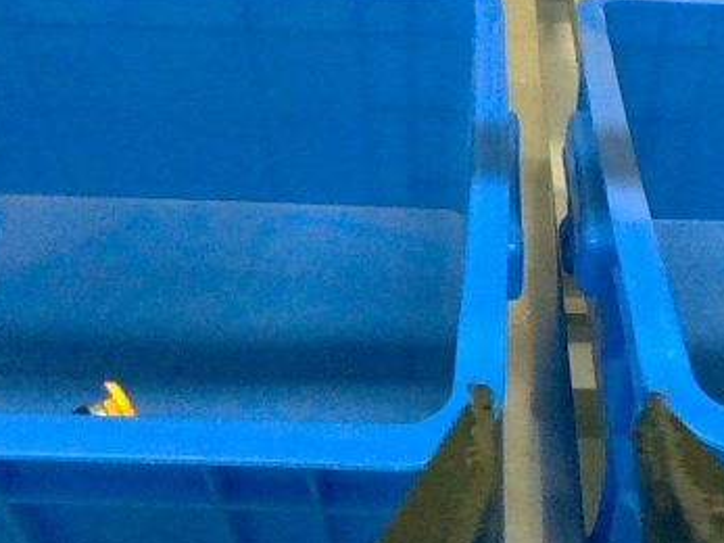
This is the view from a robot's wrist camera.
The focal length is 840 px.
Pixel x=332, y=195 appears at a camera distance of 0.570 meters.
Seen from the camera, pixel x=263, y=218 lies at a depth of 0.572 meters.
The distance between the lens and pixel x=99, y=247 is 0.565 meters.
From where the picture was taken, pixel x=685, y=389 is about 0.232 meters away.
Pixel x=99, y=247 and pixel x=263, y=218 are 0.104 meters apart.
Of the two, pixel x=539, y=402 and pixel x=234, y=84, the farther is pixel x=234, y=84.
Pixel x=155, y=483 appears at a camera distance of 0.250 meters.
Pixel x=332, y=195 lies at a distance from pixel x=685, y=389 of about 0.366 meters.
